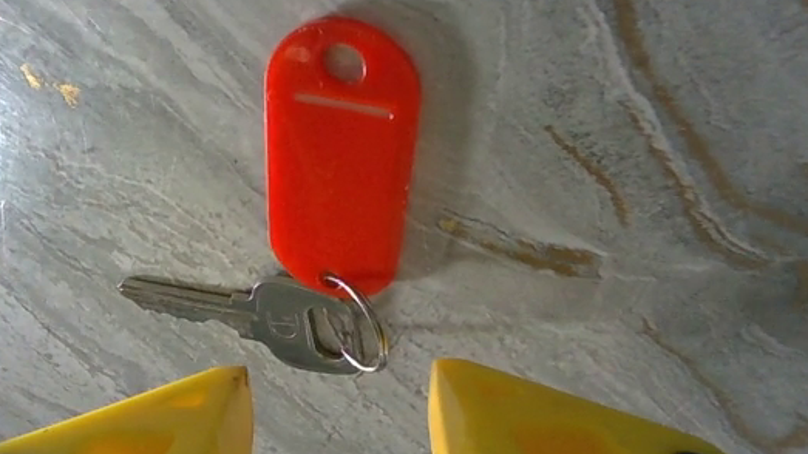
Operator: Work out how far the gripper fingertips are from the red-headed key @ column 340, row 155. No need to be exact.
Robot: Approximately 37 millimeters.
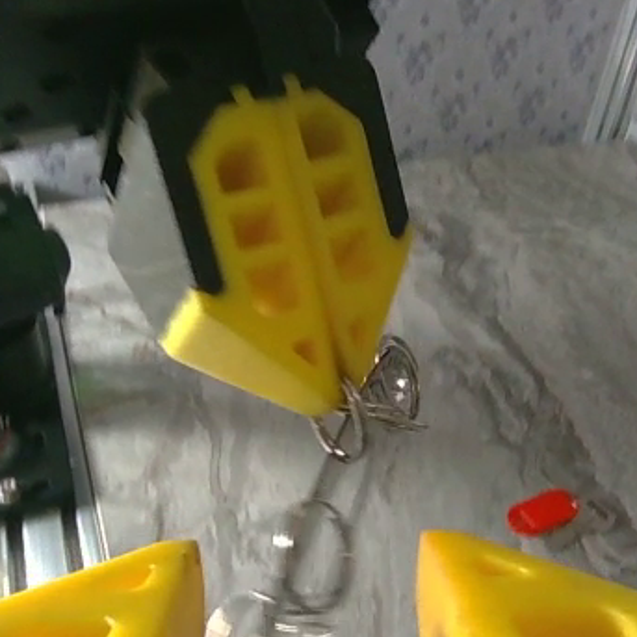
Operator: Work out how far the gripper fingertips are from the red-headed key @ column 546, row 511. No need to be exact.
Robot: Approximately 380 millimeters.
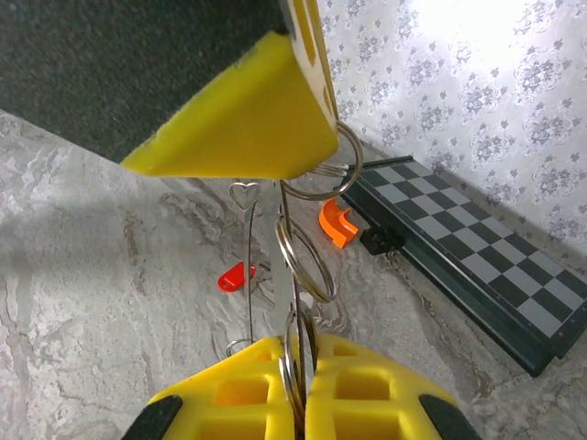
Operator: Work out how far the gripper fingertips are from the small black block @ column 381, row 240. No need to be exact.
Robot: Approximately 396 millimeters.
